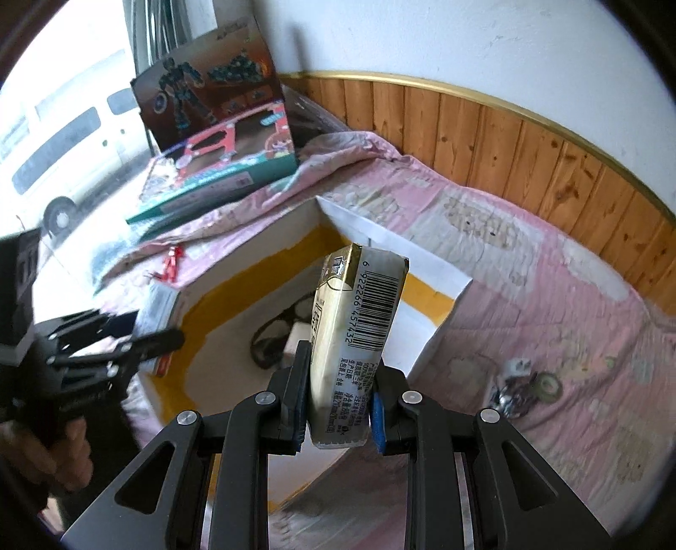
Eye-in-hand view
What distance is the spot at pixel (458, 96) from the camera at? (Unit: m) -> 0.395 m
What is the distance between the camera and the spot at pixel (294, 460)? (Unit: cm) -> 24.4 cm
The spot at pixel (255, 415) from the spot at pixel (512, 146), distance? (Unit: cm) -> 58.7 cm
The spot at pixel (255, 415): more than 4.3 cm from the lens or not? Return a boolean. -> true
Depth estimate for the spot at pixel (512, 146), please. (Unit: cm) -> 38.5 cm
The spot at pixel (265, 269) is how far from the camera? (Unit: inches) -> 13.3 in
